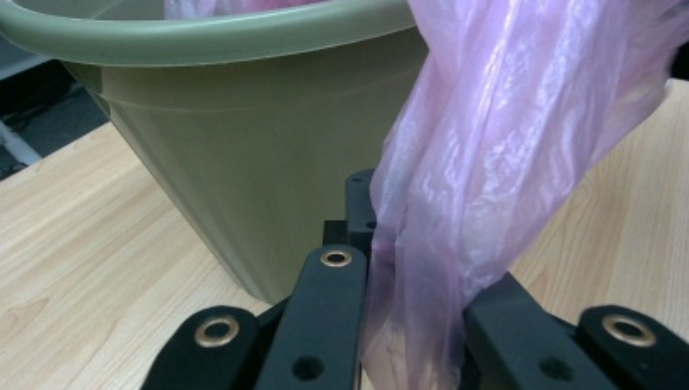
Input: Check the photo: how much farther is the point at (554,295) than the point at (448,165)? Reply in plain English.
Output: By about 0.179 m.
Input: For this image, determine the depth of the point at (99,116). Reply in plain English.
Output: Its depth is about 1.673 m.
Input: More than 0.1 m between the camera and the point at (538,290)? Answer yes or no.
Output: yes
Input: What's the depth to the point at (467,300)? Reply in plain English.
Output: Depth: 0.066 m.
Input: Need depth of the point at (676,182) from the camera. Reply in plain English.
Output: 0.308 m.
